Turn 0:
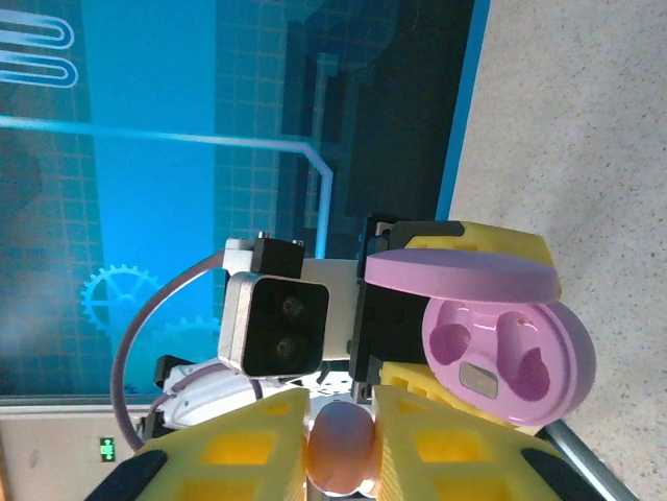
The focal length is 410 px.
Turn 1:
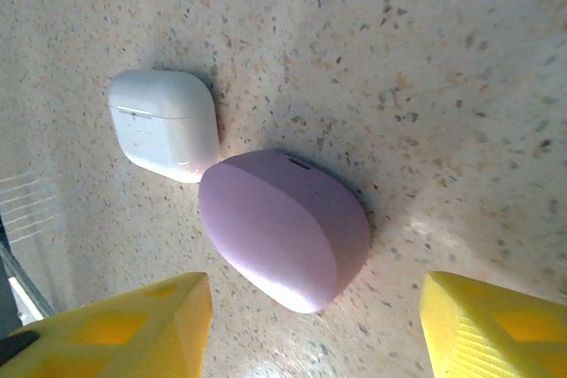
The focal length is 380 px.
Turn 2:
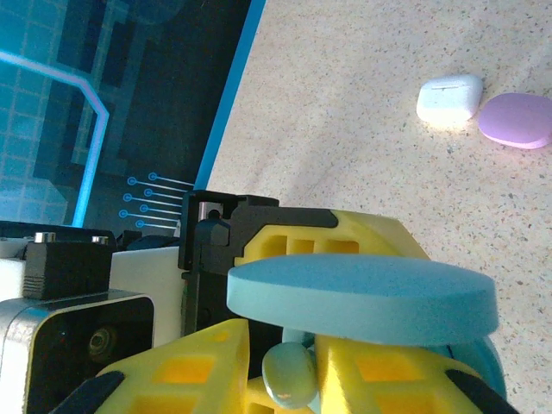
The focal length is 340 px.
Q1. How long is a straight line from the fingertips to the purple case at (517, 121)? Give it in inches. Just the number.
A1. 11.4

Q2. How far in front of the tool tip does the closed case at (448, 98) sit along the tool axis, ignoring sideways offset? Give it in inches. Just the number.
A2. 10.7

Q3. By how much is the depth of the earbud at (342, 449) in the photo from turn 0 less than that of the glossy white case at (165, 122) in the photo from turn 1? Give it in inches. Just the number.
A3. 2.3

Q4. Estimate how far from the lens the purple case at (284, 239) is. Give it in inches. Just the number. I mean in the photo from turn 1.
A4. 4.2

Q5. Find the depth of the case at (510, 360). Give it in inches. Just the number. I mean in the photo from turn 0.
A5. 4.8

